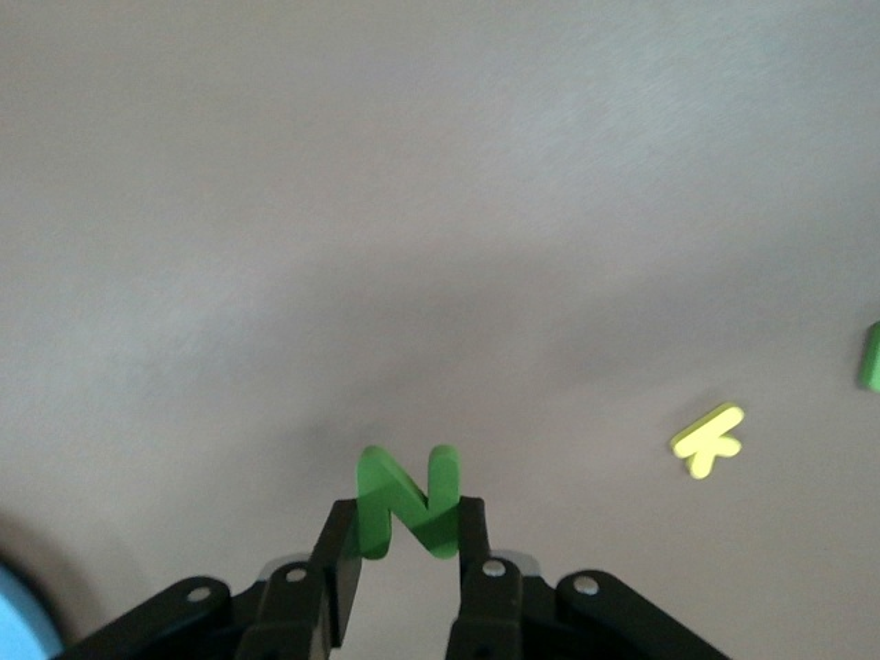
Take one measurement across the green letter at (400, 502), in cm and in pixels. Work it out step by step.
Actual size ≈ 2.8 cm
Opposite edges: (357, 503), (458, 501)
Apparent size = √((458 - 357)² + (503 - 501)²) = 101 px
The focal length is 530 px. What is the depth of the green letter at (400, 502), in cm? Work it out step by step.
Distance from the camera = focal length · actual size / apparent size = 530 · 2.8 / 101 = 14.7 cm
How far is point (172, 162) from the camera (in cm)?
24.8
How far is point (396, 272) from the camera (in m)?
0.25
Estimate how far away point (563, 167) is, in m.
0.23
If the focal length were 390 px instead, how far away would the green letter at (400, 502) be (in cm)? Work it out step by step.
Distance from the camera = focal length · actual size / apparent size = 390 · 2.8 / 101 = 10.8 cm
